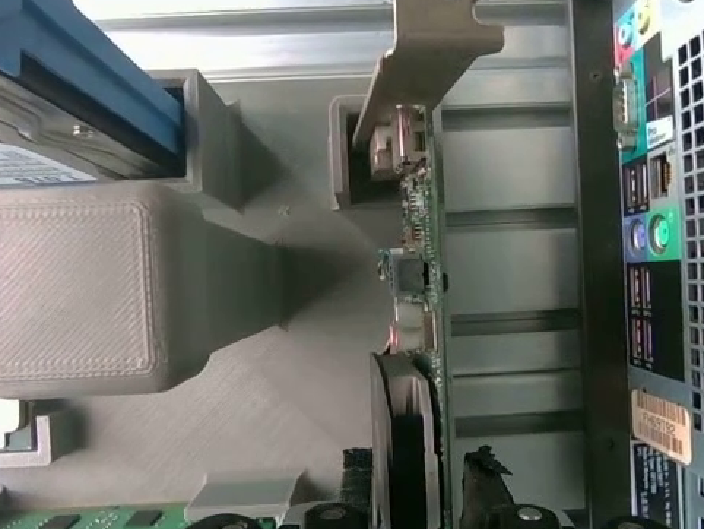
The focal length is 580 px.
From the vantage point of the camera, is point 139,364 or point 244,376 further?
point 244,376

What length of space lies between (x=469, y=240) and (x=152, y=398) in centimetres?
13.3

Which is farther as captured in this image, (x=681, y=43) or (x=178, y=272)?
(x=681, y=43)

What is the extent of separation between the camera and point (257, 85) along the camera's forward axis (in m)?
0.221

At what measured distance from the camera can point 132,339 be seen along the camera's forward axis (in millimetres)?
77

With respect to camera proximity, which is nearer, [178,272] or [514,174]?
[178,272]

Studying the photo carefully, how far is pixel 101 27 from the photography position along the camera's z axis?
0.746 ft

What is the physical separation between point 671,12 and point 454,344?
5.11 inches

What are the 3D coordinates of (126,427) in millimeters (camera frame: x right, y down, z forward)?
(-84, 61, 217)

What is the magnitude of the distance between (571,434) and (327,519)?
148 millimetres

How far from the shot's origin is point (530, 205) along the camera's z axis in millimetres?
219

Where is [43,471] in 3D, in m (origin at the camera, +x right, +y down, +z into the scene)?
(-0.115, 0.077, 0.217)

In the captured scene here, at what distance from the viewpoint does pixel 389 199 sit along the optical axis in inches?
8.11

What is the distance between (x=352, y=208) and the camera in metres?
0.210

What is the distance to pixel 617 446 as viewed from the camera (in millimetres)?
199

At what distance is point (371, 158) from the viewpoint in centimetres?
17.1

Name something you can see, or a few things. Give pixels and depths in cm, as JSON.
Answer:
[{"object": "silver bracket", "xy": [422, 60], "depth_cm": 10.4}, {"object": "gpu", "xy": [419, 262], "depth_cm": 14.7}]

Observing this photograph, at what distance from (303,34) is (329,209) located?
0.223ft
